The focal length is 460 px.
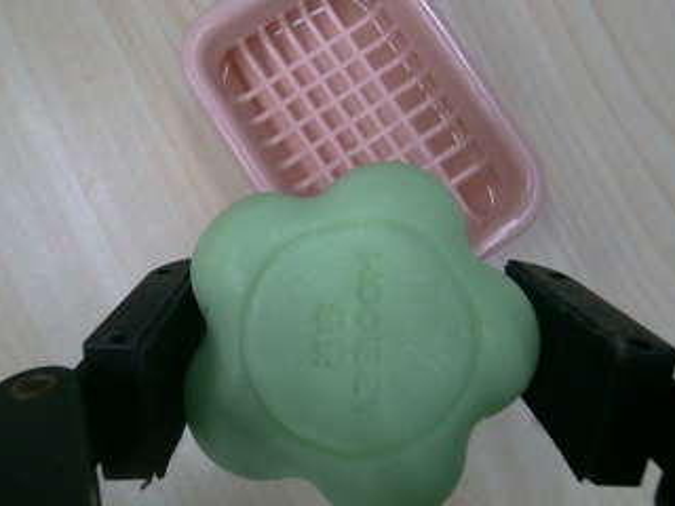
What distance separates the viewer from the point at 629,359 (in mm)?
66

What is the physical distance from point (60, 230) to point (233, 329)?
14.4cm

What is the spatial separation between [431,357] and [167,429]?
1.73 inches

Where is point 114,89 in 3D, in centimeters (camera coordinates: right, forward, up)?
(-9.2, 18.2, 6.7)

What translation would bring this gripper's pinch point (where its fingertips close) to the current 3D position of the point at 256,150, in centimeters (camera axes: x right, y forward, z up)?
(-2.9, 4.0, 4.1)

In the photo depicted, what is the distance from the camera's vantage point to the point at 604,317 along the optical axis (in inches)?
2.96

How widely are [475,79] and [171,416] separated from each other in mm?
141

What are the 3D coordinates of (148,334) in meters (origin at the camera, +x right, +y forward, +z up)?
(-0.028, 0.066, -0.012)

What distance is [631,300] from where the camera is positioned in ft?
0.620

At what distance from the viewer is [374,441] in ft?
0.235

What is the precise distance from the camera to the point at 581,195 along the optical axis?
19.0 cm

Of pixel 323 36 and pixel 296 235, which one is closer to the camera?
pixel 296 235

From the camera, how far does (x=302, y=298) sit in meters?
0.072

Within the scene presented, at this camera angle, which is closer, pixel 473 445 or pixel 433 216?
pixel 433 216

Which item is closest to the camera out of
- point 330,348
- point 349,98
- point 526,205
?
point 330,348

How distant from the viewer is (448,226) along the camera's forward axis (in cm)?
7.8

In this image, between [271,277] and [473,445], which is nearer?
[271,277]

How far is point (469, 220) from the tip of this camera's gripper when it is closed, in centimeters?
7.5

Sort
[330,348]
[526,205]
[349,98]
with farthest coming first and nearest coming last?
[349,98] > [526,205] > [330,348]

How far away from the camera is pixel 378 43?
0.174m

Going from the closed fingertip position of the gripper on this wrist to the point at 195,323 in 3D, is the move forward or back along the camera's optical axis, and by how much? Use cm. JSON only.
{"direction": "back", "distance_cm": 3.0}

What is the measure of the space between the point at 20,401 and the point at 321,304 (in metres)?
0.044

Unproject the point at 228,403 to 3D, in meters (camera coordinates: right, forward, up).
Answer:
(-0.018, 0.074, -0.025)

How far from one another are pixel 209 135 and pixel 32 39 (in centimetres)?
8.6

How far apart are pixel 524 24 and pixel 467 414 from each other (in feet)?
0.575

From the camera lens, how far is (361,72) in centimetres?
17.4

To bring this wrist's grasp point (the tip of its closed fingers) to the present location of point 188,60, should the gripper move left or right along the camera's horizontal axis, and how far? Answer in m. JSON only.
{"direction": "left", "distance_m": 0.051}
